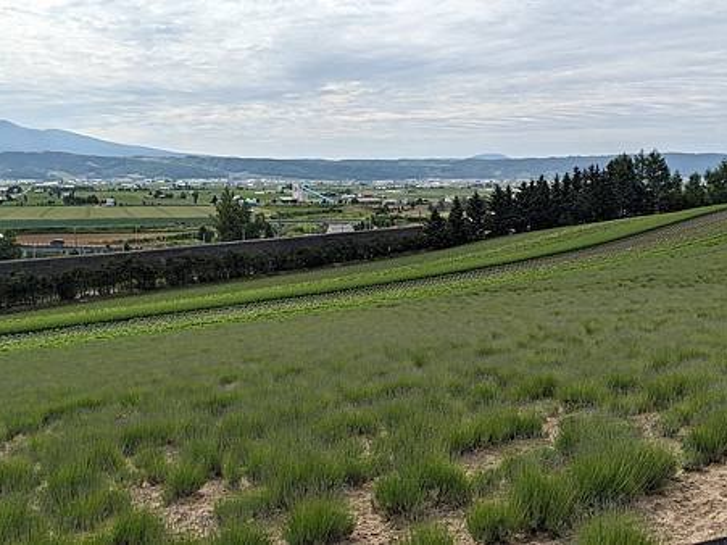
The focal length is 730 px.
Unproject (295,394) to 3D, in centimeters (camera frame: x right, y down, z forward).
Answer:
(-92, 165, 984)

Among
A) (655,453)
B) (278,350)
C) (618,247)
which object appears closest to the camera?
(655,453)

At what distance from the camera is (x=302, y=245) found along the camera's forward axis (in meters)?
79.2

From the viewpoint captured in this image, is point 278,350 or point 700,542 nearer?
point 700,542

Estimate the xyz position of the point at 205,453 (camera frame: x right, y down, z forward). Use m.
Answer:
(-1.52, 1.74, 6.93)

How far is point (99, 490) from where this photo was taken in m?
5.91

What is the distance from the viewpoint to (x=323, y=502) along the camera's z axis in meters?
5.17

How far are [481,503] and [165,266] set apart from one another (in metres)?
65.0

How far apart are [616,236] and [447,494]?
65169mm

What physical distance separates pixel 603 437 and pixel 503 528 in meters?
2.00

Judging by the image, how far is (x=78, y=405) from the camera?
10.8 m

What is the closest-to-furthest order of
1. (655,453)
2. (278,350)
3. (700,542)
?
1. (700,542)
2. (655,453)
3. (278,350)

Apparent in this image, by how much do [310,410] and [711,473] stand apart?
440 centimetres

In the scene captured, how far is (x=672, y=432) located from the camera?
6811mm

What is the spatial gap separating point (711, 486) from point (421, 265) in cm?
5772

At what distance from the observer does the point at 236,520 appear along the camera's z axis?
5.11m

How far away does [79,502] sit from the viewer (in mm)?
5611

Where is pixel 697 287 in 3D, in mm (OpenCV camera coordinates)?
(12133, 559, 26860)

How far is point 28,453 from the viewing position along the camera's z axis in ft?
25.6

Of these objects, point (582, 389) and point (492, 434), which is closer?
point (492, 434)

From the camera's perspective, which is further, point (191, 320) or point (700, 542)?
point (191, 320)

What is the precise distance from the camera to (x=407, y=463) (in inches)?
239

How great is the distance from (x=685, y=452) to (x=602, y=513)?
1711mm
